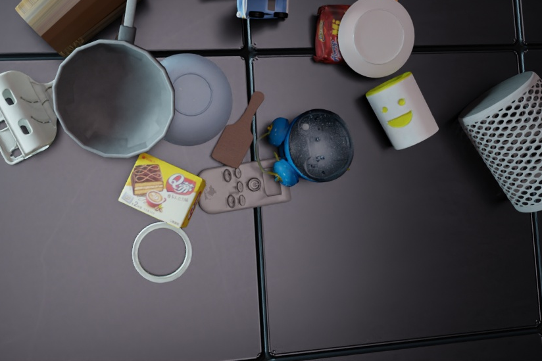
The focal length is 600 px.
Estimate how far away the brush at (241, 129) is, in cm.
98.1
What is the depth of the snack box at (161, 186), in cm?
92.1
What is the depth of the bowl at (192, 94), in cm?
94.1
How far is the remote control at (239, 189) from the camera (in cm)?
97.3
